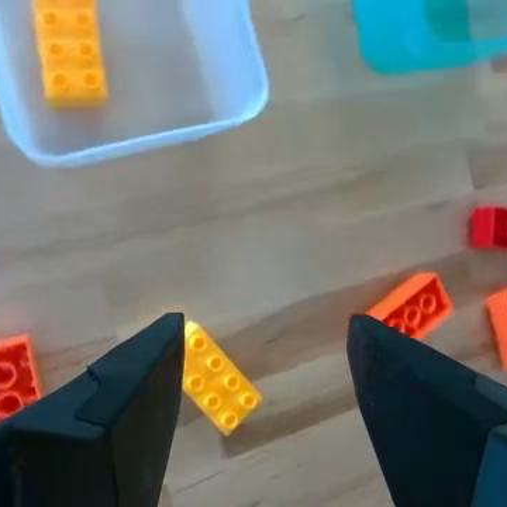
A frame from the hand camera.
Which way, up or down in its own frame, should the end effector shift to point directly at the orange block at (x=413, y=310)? down
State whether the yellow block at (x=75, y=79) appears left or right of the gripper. left
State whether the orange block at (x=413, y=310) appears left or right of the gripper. right
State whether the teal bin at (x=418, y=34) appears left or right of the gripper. right
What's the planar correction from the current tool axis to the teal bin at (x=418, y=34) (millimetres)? right 104 millimetres, up 89 millimetres
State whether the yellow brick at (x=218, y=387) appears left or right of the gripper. left
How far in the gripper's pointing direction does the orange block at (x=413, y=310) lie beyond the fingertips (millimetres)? 196 millimetres
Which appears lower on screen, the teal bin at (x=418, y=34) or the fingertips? the fingertips
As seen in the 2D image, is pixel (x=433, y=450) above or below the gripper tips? below
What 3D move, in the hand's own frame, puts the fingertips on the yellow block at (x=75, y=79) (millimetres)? left 95 millimetres, up 62 millimetres, forward 167 millimetres
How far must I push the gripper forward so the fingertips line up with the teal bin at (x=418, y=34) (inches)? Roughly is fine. 8 inches
